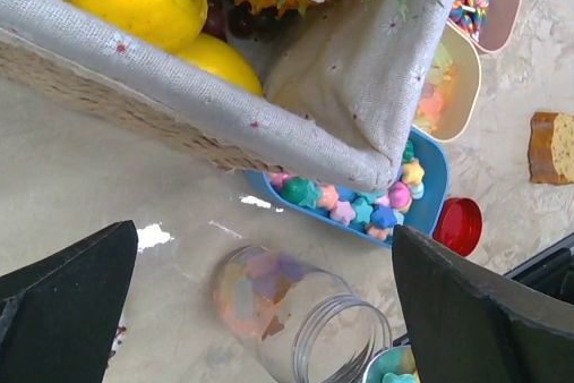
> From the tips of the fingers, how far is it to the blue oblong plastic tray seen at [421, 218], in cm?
About 28.8 centimeters.
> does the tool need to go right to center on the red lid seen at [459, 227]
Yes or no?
Yes.
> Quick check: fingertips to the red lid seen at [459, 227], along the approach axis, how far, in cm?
About 18.0 centimeters.
